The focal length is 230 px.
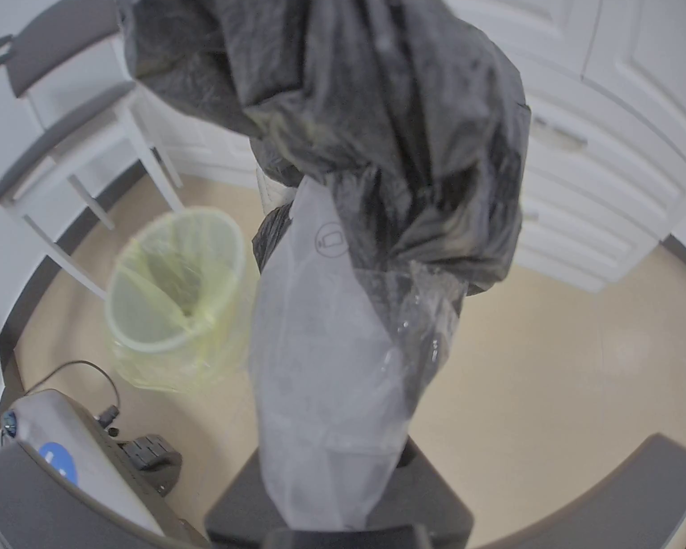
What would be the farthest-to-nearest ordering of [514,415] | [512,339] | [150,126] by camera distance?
[150,126], [512,339], [514,415]

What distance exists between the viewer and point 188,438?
1.117ft

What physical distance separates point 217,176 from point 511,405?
1.057 m

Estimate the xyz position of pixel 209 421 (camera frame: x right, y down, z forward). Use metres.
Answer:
(-0.252, 0.286, 0.363)

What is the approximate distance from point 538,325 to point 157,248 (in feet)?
2.608

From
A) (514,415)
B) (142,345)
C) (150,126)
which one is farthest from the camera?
(150,126)

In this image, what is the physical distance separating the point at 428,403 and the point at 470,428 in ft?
0.316

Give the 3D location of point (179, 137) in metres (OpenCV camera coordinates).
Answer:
(-0.550, -0.458, 0.596)

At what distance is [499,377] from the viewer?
0.400 meters

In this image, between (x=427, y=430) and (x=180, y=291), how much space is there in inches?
19.86

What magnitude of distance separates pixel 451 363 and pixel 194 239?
51.7 centimetres

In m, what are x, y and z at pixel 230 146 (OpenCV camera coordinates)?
(-0.326, -0.367, 0.571)

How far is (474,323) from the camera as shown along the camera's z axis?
46.7cm

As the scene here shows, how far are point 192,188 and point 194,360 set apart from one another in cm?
77.8

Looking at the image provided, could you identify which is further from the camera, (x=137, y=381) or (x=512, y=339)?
(x=512, y=339)

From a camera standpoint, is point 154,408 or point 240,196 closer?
point 154,408

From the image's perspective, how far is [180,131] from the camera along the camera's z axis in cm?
57.1

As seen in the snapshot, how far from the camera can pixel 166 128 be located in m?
0.577

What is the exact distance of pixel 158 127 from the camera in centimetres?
58.0

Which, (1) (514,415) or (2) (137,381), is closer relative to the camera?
(2) (137,381)

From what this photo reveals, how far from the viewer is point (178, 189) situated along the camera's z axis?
729 mm

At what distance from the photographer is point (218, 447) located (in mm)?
339

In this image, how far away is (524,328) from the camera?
1.479ft
